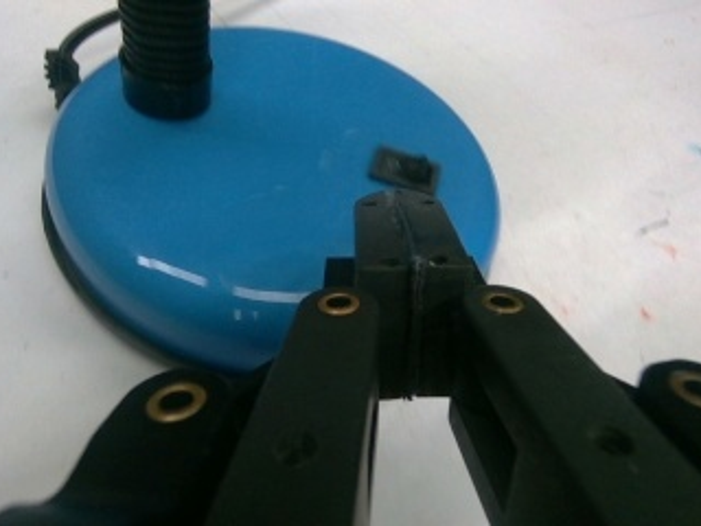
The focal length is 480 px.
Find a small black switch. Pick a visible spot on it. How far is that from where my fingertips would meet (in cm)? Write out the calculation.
Where the fingertips would meet: pixel (389, 242), depth ≈ 10.8 cm
Small black switch: pixel (404, 167), depth ≈ 14.9 cm
Ahead = object depth − fingertip depth = 14.9 − 10.8 = 4.1 cm
Right of the fingertips ≈ 0.6 cm
Down from the fingertips ≈ -2.5 cm
Total distance = √(ahead² + right² + down²) = √(4.1² + 0.6² + (-2.5)²) = 4.8 cm
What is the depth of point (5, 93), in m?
0.16
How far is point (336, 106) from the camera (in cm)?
16.1
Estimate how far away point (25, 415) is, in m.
0.11
